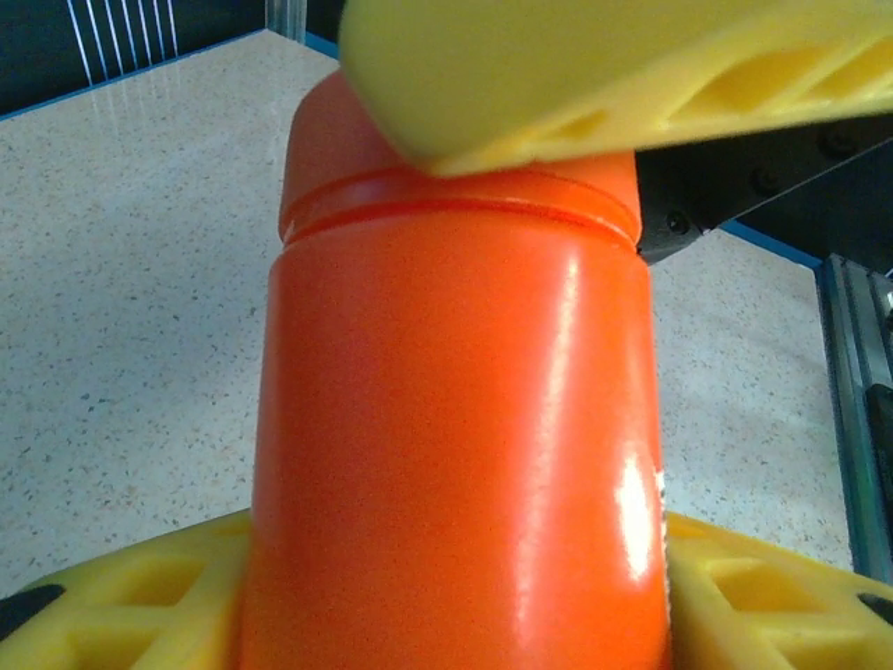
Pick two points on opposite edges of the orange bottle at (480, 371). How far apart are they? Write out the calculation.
Actual size ≈ 4.6 cm
Edge pixels: (263, 371), (655, 371)
Apparent size = 655 - 263 = 392 px
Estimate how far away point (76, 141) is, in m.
0.440
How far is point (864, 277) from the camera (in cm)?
59.1
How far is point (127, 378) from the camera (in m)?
0.310
